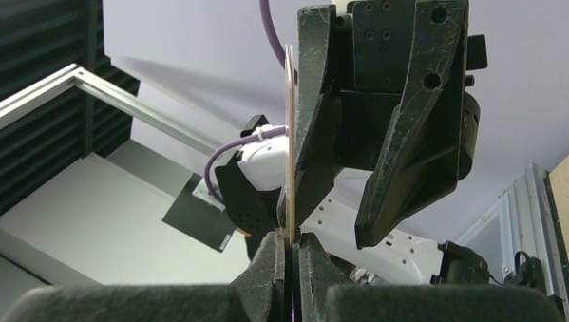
Compute the depth of point x=303, y=0 in camera coordinates. A rough figure will do. -> 70 cm.
Check whether point x=59, y=60 lies at a greater depth than point x=425, y=95. -> Yes.
What's the z-distance of point x=510, y=201 from the camera? A rough figure will do. -> 72 cm.
What's the camera depth reading for point x=311, y=169? A rough figure will do. -> 21 cm.
Which is the more faraway one, point x=252, y=13 or point x=85, y=254? -> Point x=85, y=254.
how far point x=303, y=0 from point x=425, y=95
A rough figure will do. -> 57 cm.
